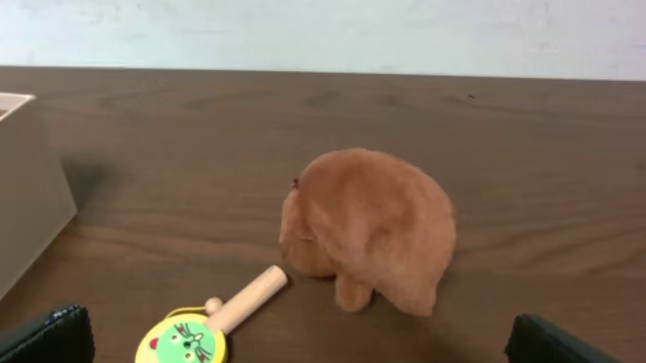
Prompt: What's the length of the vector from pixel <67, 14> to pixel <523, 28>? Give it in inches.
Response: 22.6 in

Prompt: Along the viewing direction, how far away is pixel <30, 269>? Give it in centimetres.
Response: 29.4 cm

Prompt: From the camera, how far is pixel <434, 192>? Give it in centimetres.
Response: 25.5 cm

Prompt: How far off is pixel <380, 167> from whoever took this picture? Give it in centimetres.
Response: 25.7 cm

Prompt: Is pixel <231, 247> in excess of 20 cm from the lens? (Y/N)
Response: Y

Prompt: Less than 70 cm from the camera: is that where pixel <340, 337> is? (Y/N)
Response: Y

